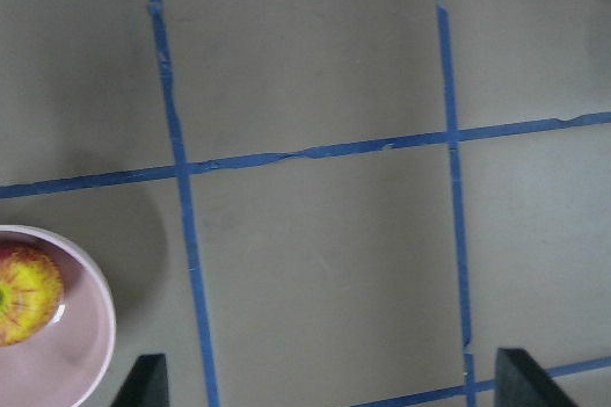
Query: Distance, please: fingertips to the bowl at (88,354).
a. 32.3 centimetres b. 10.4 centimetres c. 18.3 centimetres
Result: a
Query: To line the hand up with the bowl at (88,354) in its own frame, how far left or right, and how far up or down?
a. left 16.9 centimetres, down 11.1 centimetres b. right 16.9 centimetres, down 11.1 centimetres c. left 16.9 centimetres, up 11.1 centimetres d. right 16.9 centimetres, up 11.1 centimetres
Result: a
